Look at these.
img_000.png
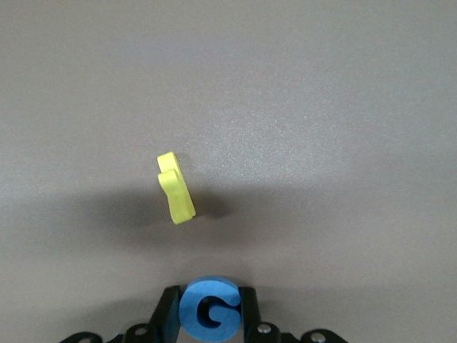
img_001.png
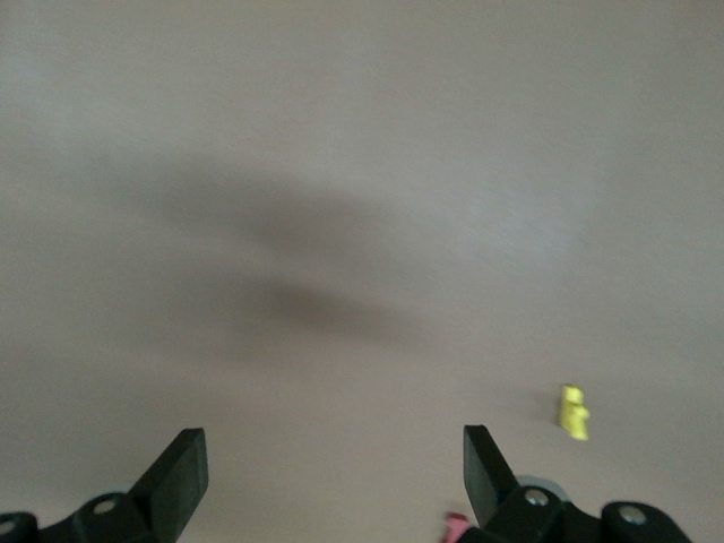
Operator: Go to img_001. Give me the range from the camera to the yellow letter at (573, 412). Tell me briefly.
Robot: Close to 13 in.
